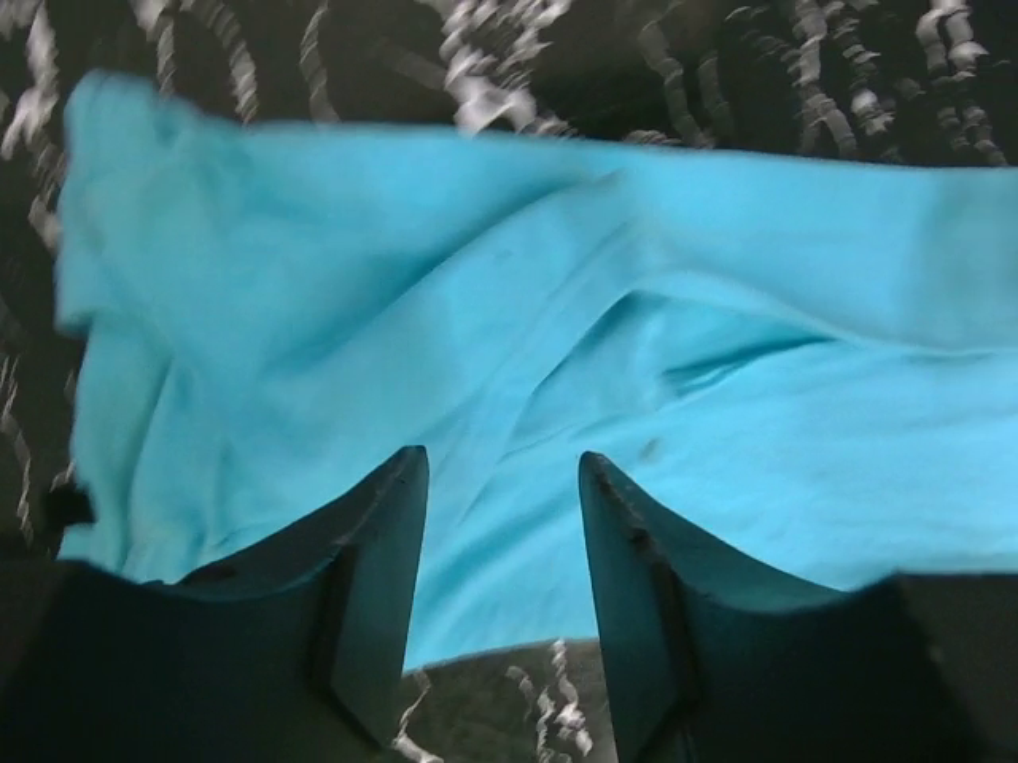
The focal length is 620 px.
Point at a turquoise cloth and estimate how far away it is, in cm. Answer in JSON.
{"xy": [303, 301], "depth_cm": 23.1}
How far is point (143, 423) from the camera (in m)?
0.220
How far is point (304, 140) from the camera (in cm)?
21.8
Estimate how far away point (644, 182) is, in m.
0.255
